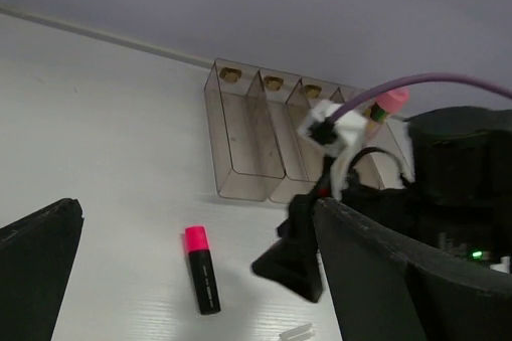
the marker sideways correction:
left by 12 mm
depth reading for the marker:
466 mm
